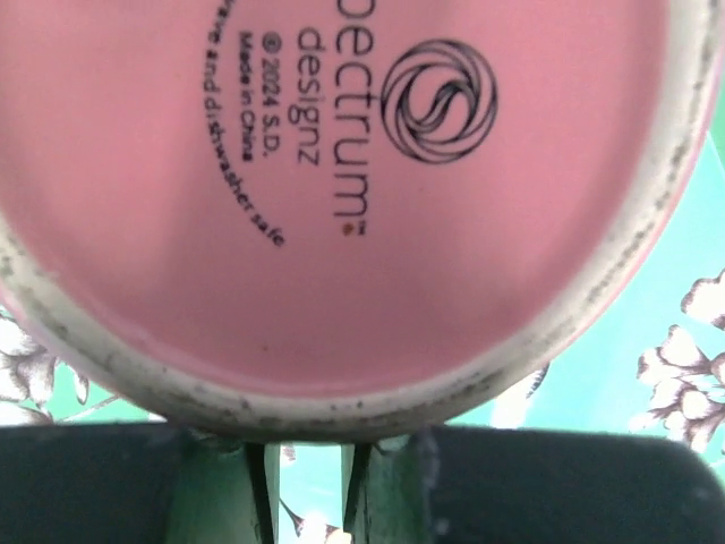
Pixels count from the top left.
the surface at [673, 297] to the surface at [691, 262] straight line (cm) ... 1.5
depth to the surface at [399, 358] (cm) ... 6.2
Euclidean the surface at [380, 314]–the surface at [466, 314] (cm) ... 1.1
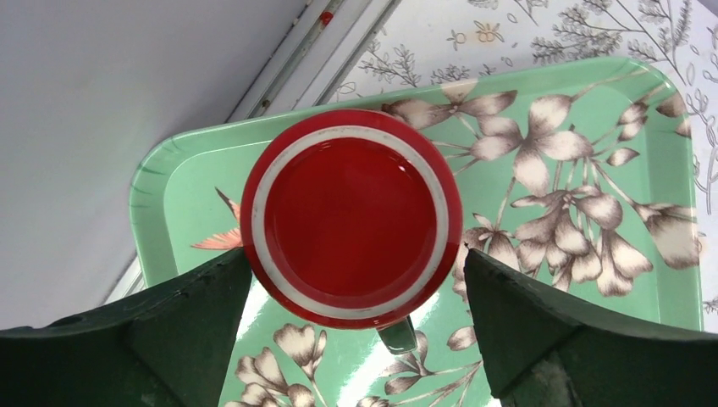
the surface at [610, 251] to the surface at [219, 371] straight line (cm) ... 21.7
depth to the surface at [93, 108] (cm) ... 14.1
Euclidean the surface at [626, 20]–the surface at [262, 65] (cm) ... 21.7
